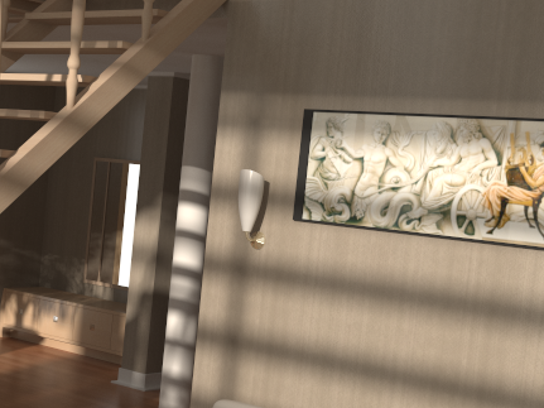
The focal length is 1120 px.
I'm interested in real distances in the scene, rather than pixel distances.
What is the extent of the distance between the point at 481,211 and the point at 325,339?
35.0 inches

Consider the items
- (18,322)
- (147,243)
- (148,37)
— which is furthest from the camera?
(18,322)

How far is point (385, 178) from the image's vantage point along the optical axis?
15.6ft

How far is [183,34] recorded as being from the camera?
4999 millimetres

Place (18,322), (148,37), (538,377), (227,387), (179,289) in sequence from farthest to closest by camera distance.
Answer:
(18,322)
(179,289)
(227,387)
(148,37)
(538,377)

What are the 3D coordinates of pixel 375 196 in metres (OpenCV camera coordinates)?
(0.42, -0.03, 4.77)

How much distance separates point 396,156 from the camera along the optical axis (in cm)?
472

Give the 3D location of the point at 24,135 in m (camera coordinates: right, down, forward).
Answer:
(-2.30, -0.64, 10.29)

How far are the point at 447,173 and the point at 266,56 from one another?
1.05m

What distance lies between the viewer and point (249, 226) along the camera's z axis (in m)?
5.00

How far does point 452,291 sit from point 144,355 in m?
4.28

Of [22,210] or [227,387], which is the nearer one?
[227,387]

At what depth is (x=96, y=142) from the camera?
33.6 ft

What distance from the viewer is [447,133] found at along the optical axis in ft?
15.1

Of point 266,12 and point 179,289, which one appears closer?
point 266,12

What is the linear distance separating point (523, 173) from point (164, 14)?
5.56 ft

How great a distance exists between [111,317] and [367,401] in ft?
16.0

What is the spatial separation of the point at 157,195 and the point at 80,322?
1.73m

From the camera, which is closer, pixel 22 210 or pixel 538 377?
pixel 538 377

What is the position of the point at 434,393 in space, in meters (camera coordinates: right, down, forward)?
(0.65, 0.76, 4.59)

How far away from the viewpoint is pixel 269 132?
509cm

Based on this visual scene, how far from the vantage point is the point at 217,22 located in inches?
214

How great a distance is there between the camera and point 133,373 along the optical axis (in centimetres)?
846
